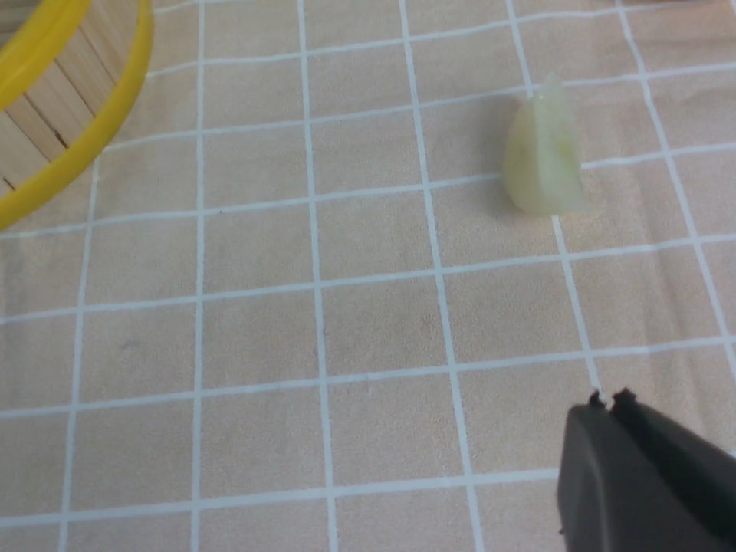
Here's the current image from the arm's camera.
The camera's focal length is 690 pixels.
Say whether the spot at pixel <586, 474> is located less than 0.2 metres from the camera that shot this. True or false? True.
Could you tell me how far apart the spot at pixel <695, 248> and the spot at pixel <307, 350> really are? roughly 0.150 metres
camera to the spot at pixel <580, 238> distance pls Its depth is about 0.273 metres.
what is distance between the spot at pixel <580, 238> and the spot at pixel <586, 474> approx 0.193 metres
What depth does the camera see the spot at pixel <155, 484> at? The camera is 0.245 metres from the spot at pixel <155, 484>.
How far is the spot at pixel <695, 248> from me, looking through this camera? That's 0.267 metres.
